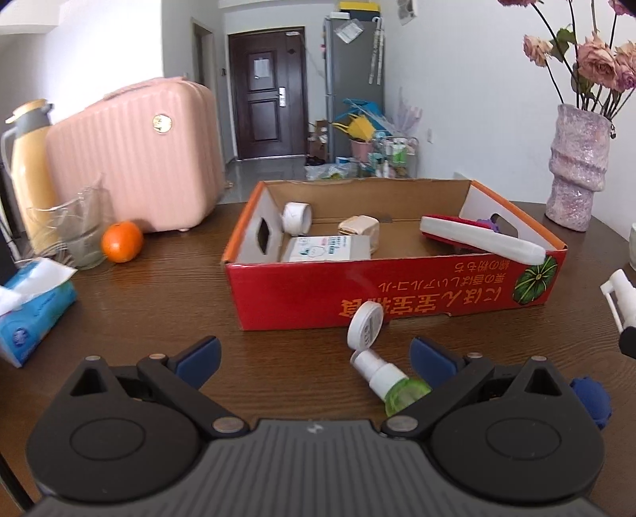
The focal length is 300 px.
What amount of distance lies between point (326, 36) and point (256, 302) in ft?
9.842

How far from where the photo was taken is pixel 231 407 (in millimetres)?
190

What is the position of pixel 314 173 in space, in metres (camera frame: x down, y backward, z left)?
(-0.845, -2.655, 0.017)

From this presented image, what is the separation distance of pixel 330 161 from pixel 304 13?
8.728ft

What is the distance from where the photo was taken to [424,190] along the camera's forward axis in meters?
0.423

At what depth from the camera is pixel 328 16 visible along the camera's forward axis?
212.7 cm

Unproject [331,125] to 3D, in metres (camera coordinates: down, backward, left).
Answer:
(-1.346, -2.634, -0.143)

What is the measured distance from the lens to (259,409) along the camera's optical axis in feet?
0.620

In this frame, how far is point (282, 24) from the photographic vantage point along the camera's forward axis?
3334mm

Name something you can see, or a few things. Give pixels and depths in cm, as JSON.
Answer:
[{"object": "white packet", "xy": [326, 248], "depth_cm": 28.7}, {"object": "tape roll", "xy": [296, 216], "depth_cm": 38.5}, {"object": "pink suitcase", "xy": [134, 155], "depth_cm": 35.5}, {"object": "small green spray bottle", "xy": [390, 381], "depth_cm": 17.6}, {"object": "white round jar", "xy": [365, 324], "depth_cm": 21.4}, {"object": "white-and-red brush", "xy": [477, 238], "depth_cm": 24.3}]

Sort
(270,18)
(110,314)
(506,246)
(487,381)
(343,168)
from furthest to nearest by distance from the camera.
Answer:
(270,18)
(343,168)
(110,314)
(506,246)
(487,381)

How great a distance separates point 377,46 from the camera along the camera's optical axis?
2.258 meters

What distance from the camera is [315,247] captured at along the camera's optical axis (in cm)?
28.9

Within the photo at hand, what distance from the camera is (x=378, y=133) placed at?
2104mm

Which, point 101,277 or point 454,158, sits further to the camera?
point 454,158

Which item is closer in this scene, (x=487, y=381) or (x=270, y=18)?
(x=487, y=381)

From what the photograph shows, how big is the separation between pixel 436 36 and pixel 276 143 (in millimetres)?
3504

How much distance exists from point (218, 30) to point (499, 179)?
428.9 centimetres
